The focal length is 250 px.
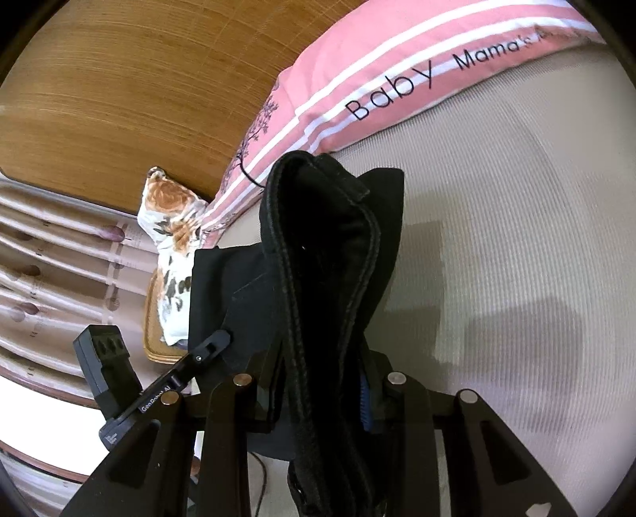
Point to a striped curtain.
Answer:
(60, 263)

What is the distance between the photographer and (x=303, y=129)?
22.7 cm

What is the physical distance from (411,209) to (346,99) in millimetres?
119

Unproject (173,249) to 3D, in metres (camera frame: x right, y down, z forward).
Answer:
(-0.514, -0.071, 0.772)

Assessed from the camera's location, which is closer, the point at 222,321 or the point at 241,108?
the point at 222,321

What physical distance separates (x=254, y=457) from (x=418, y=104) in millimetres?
474

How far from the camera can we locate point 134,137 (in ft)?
1.398

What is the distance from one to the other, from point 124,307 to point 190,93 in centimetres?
94.1

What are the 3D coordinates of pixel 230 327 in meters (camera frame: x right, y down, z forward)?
(-0.083, 0.057, 0.224)

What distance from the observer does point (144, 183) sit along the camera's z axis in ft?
2.092

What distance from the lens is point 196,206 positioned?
0.687 metres

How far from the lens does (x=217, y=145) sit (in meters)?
0.502

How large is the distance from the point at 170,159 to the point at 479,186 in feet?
2.286

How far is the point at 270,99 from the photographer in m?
0.250

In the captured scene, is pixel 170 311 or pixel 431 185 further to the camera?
pixel 170 311

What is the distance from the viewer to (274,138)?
26.1 cm

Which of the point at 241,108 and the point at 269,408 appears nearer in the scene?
the point at 269,408

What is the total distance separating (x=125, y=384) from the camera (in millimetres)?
164
